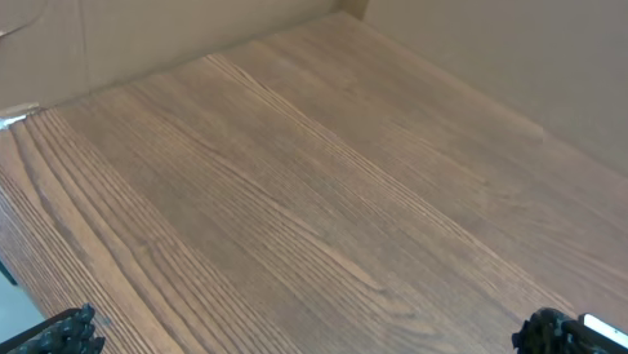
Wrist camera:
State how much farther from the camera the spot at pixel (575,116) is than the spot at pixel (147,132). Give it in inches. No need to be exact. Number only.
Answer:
9
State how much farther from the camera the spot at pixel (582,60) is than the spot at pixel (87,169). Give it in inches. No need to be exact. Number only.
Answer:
10
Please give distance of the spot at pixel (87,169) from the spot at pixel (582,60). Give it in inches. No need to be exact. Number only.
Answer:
31
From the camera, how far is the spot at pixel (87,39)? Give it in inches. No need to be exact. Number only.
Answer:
20
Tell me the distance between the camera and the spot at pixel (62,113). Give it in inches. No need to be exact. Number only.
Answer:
21
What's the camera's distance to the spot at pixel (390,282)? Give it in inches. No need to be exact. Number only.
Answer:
19
